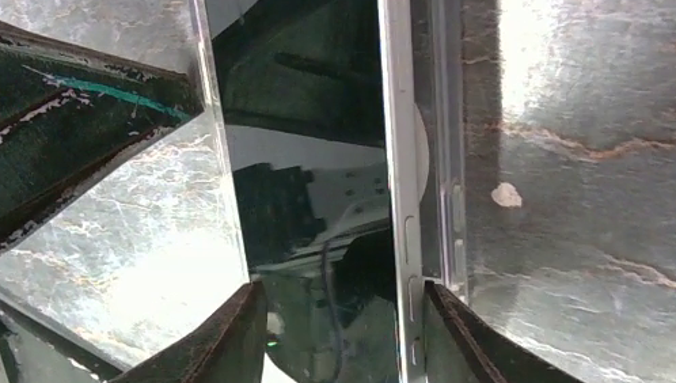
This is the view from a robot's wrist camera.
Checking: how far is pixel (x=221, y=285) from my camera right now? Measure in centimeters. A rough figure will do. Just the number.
22
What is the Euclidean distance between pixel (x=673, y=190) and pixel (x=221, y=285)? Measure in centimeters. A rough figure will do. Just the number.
16
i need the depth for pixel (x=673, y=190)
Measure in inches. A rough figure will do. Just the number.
5
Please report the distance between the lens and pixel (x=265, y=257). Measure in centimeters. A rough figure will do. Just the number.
18
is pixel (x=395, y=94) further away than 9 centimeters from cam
yes
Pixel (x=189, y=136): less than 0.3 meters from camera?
yes
